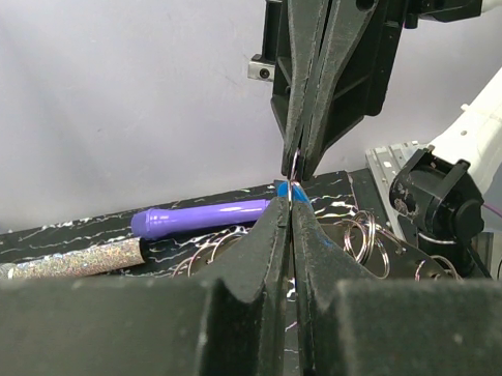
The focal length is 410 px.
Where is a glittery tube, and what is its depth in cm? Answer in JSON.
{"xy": [107, 258], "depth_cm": 58.6}
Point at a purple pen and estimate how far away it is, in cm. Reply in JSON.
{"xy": [154, 223], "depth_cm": 62.4}
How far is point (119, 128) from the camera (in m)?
0.685
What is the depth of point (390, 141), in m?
0.738
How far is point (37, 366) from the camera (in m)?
0.029
